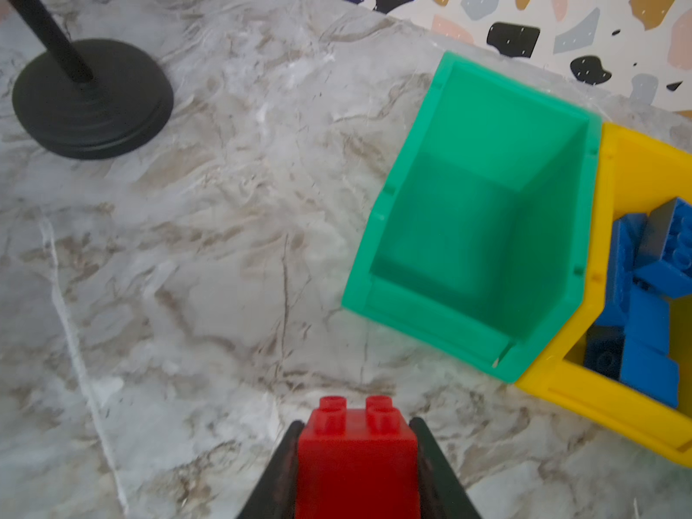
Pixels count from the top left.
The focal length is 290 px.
Input: Is the point at (x=76, y=459) in excess of 0.1m from the lens?
Output: Yes.
Input: Relative to the camera, is the point at (x=667, y=91) farther off than the point at (x=498, y=174)?
Output: Yes.
Input: From where the camera stands, is the point at (x=614, y=422) or the point at (x=651, y=174) closer?
Output: The point at (x=614, y=422).
